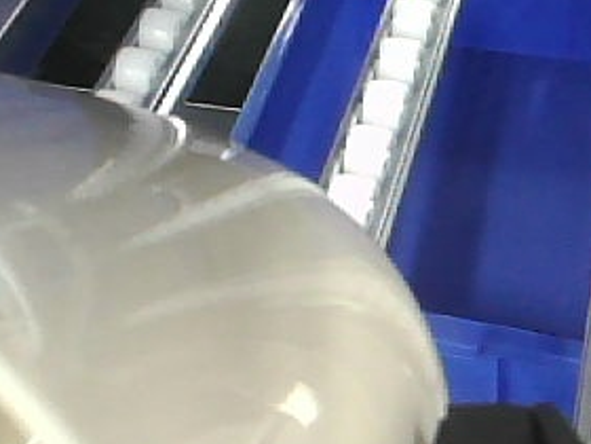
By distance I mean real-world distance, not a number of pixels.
measured distance the spot at pixel (174, 64) to the spot at pixel (547, 28): 50.0 cm
the spot at pixel (522, 32) compared to the spot at pixel (174, 64), nearer: The spot at pixel (174, 64)
depth of the spot at pixel (290, 102): 91.5 cm
range to the spot at pixel (186, 136): 13.3 cm
more remote of the spot at pixel (68, 170) and the spot at pixel (547, 28): The spot at pixel (547, 28)
measured depth of the spot at pixel (410, 100): 55.1 cm
Euclidean distance the spot at pixel (290, 102) to the spot at pixel (186, 136): 78.7 cm
